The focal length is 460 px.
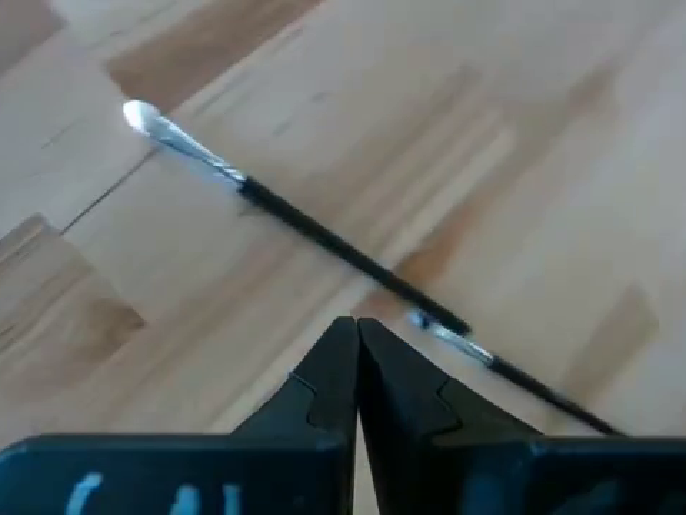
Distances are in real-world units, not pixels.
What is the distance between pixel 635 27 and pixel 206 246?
0.729ft

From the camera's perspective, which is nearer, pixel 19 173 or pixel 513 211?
pixel 19 173

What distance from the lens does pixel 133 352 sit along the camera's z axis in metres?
0.14

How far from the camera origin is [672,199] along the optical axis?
0.24 meters

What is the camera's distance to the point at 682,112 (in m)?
0.24

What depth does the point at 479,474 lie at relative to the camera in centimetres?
4.7

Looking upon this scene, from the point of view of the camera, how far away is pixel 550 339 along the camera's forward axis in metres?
0.21

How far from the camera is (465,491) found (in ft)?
0.16

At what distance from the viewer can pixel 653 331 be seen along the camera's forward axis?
243 millimetres

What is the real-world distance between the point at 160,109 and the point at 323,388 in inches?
4.20

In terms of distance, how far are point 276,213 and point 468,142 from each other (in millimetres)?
85

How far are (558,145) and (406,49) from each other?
0.08 meters

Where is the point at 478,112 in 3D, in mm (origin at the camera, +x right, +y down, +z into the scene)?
(53, -58, 187)

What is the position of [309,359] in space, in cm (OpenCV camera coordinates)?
(-0.6, 1.8, 8.0)

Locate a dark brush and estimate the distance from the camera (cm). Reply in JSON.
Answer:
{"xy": [286, 215], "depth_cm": 15.3}

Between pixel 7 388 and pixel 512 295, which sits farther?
pixel 512 295

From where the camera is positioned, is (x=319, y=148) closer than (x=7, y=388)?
No

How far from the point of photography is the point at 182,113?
14.0cm
